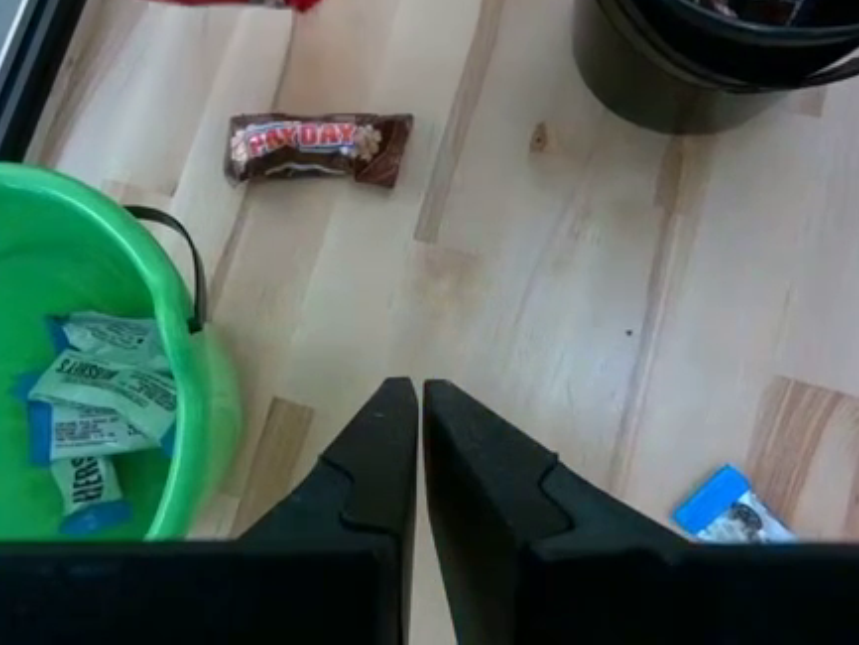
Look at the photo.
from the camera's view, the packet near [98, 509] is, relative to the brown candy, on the left.
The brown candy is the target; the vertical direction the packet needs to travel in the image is up.
